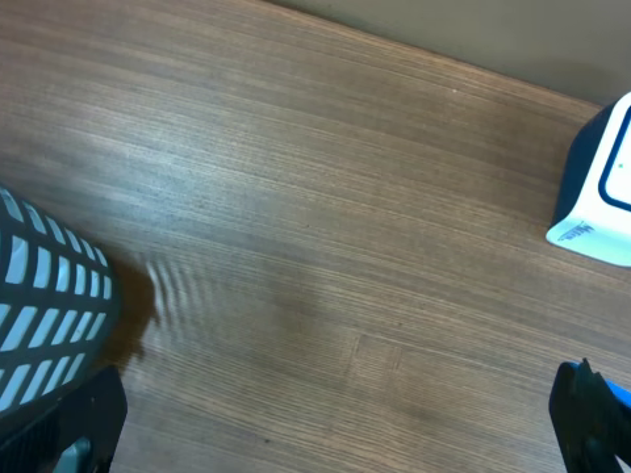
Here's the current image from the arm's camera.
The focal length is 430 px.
farther from viewpoint the spot at pixel (475, 428) vs the spot at pixel (92, 145): the spot at pixel (92, 145)
the spot at pixel (155, 351) range from camera: 36.3 cm
measured depth of the spot at pixel (596, 338): 35.5 cm
the spot at pixel (471, 188) depth from viewpoint: 38.8 cm
distance from camera to the spot at pixel (99, 415): 8.8 cm
depth at the spot at pixel (542, 196): 38.5 cm
